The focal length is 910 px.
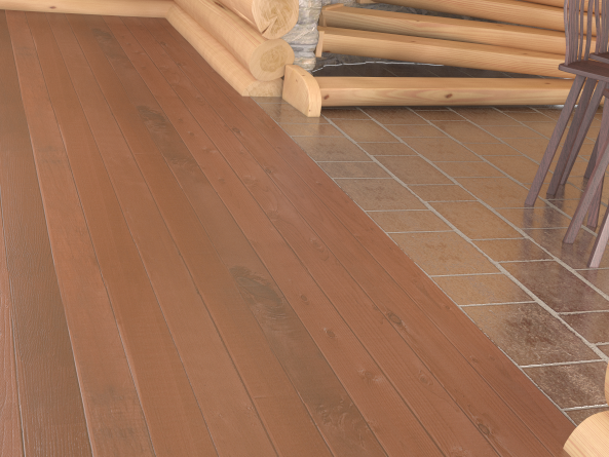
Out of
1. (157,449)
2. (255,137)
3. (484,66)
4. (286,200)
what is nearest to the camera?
(157,449)

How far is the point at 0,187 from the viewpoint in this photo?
4.80 meters

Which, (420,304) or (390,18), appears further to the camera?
(390,18)

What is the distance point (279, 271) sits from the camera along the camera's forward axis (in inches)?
168

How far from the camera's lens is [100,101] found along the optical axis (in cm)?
651

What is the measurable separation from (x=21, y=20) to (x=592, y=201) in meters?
5.93

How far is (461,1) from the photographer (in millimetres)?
8109

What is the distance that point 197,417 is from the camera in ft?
10.2

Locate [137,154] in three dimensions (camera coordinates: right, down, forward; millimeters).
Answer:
(-1024, -452, 5540)

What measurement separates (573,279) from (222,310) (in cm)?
184

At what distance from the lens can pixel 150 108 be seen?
649cm

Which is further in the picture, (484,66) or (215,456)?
(484,66)

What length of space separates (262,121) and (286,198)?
150 centimetres

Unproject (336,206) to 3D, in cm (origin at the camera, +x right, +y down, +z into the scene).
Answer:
(18, -12, 511)

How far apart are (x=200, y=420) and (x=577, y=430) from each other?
4.28ft

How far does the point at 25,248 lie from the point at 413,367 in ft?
6.12

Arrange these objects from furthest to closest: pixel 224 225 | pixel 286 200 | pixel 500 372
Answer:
pixel 286 200 → pixel 224 225 → pixel 500 372

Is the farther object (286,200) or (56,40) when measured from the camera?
(56,40)

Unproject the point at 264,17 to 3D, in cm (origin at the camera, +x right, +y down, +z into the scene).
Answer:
(-30, -157, 680)

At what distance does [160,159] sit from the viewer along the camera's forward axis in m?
5.50

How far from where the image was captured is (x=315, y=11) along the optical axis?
7023mm

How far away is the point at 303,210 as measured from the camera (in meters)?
5.01

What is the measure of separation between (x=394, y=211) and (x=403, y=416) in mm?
2047
